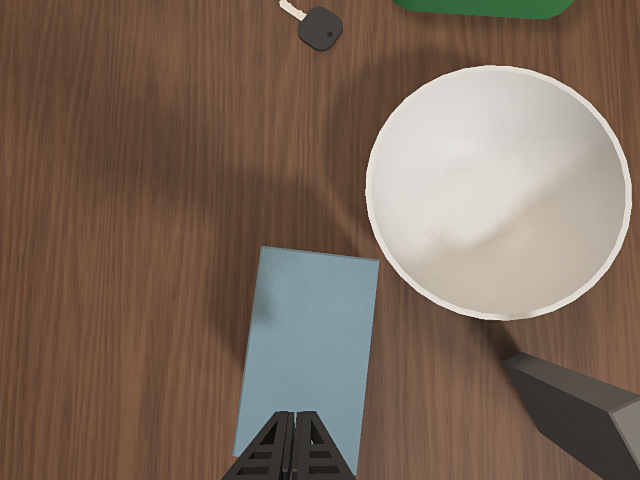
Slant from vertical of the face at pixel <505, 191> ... 85°
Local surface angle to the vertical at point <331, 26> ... 89°
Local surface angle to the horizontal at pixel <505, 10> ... 90°
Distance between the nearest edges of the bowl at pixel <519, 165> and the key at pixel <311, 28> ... 9 centimetres
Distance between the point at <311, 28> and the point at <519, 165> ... 17 centimetres
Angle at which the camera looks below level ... 83°
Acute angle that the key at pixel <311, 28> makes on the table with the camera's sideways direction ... 37°
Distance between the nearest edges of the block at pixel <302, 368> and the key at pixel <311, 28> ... 15 centimetres
